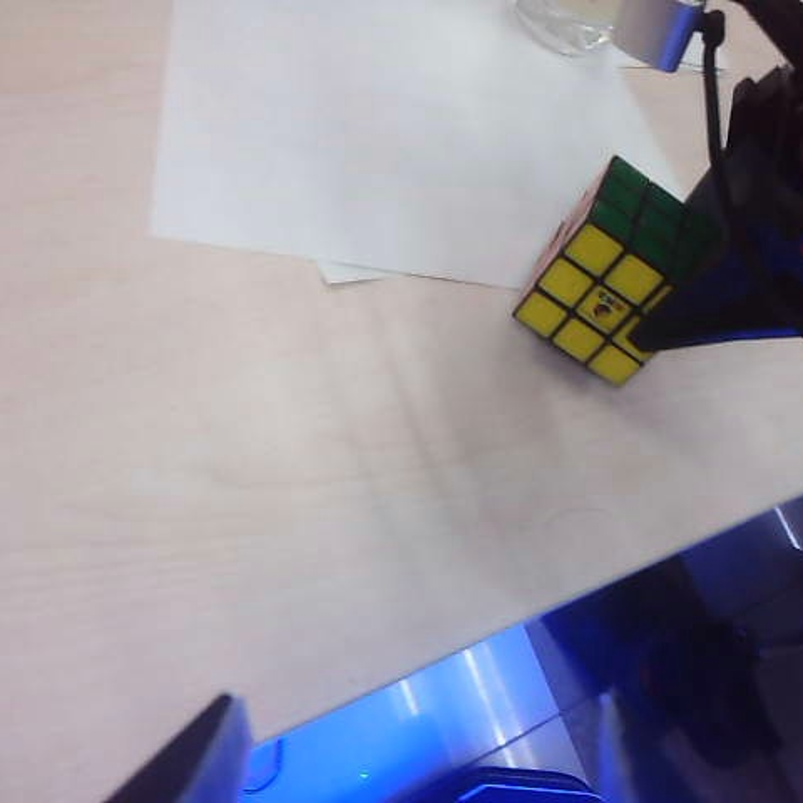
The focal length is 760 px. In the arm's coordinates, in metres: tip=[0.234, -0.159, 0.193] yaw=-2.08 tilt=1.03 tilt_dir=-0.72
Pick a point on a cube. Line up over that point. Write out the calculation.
Cube: at (588, 293)
Where the gripper would land: (281, 764)
Offset right in the picture ≈ 0.091 m
Offset up in the picture ≈ 0.175 m
Picture right, in the arm's axes = (cos(yaw), sin(yaw)) = (cos(-2.08), sin(-2.08)) = (-0.487, -0.873)
Picture up, in the arm's axes = (-sin(yaw), cos(yaw)) = (0.873, -0.487)
Move = offset right × picture right + offset up × picture up = 0.091 × (-0.487, -0.873) + 0.175 × (0.873, -0.487) = (0.108, -0.165) m
Target = tip + move = (0.234, -0.159) + (0.108, -0.165) = (0.342, -0.324) m
Distance to move = √(0.108² + (-0.165)²) = 0.197 m
Lined up to begin with (within 0.02 m)? 0.197 ≥ 0.02, so no
